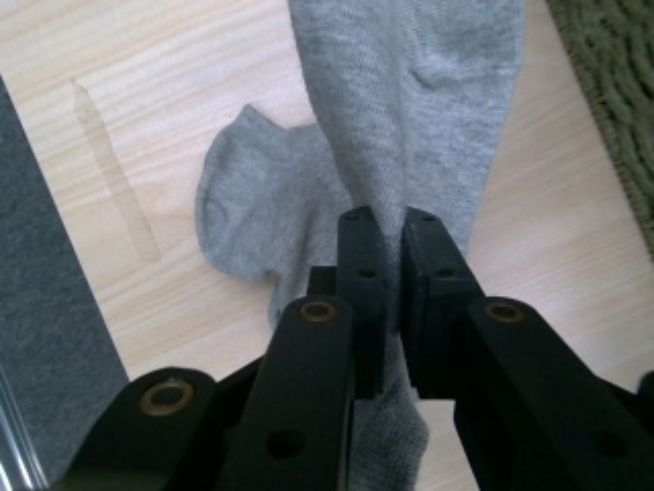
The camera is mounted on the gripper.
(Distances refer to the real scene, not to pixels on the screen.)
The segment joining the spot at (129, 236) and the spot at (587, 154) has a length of 205 mm.
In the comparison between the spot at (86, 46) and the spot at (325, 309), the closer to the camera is the spot at (325, 309).
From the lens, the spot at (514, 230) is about 188 mm away.
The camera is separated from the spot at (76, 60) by 207 mm.
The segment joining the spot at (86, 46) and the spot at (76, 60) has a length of 8 mm.
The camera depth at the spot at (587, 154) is 184 mm.
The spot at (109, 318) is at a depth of 208 mm.
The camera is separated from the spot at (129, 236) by 206 mm.
